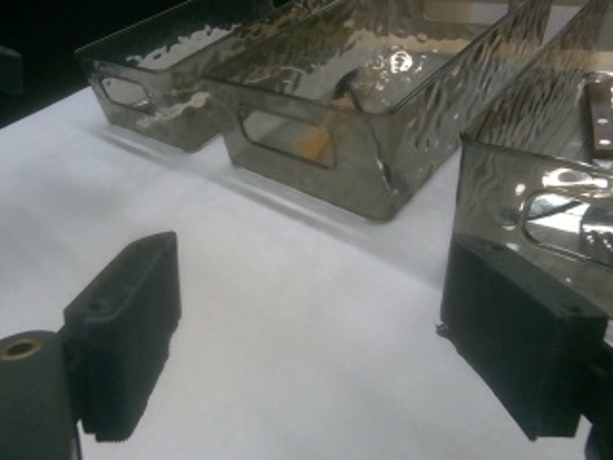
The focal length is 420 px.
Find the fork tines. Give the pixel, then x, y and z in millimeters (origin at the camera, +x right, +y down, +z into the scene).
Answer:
[610, 234], at (122, 2, 177)

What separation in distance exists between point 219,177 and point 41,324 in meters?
0.16

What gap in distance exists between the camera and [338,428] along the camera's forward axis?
0.588ft

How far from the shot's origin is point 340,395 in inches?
7.48

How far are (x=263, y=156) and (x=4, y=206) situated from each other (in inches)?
9.36

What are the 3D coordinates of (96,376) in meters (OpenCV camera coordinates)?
(-0.033, 0.023, 0.062)

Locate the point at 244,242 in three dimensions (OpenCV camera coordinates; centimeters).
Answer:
(-4.1, 0.8, 27.3)

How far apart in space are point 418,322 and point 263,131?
0.527ft

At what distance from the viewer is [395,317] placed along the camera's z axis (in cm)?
21.8

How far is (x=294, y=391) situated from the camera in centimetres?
19.3

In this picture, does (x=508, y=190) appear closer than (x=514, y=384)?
No

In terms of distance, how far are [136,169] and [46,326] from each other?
6.48 inches

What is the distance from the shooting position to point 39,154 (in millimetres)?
406

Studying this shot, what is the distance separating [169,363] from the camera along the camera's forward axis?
21.1 cm

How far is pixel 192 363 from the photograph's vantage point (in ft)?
0.69

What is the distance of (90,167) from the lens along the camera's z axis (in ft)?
1.22

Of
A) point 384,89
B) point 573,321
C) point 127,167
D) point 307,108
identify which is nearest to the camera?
point 573,321

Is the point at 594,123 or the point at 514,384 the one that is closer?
the point at 514,384
